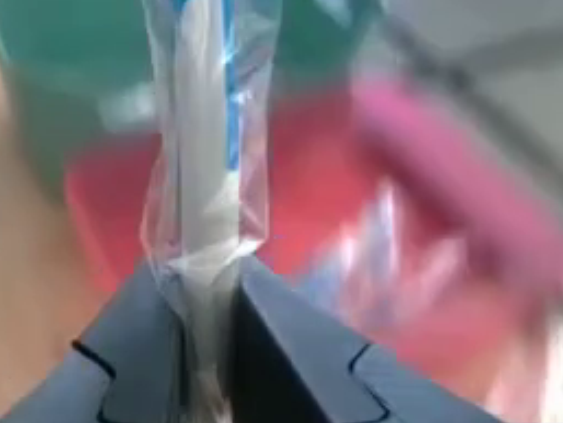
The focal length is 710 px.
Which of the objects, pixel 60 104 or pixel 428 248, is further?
pixel 428 248

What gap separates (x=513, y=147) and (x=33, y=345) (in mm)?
1759

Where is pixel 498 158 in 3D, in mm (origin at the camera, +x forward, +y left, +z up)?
(1952, -539, 138)

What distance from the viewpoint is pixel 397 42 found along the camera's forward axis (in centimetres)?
228.2

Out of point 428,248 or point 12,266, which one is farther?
point 428,248

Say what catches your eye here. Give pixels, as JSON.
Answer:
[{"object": "wrapped toothbrush", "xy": [196, 71]}]

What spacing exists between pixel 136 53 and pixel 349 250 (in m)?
0.274

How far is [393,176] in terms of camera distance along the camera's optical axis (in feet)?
1.796

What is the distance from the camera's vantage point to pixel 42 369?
0.400 m

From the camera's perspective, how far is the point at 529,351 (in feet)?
1.481

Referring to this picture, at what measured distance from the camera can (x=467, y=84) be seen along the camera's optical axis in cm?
216.9

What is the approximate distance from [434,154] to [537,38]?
2056mm

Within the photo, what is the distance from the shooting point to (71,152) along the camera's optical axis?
447mm

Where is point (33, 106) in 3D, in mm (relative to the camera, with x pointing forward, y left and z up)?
(430, 156, 66)

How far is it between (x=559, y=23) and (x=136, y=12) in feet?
7.128

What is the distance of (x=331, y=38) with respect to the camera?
22.44 inches

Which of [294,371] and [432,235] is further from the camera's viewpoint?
[432,235]

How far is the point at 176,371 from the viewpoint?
0.073 meters
